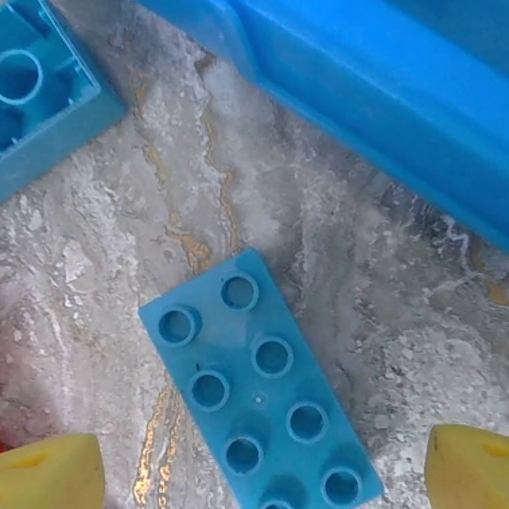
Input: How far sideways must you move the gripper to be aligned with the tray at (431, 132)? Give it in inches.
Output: right by 1.1 in
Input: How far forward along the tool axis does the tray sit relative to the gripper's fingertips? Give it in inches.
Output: 0.7 in
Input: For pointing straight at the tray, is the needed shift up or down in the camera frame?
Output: up
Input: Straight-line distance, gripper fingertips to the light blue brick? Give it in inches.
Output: 1.0 in
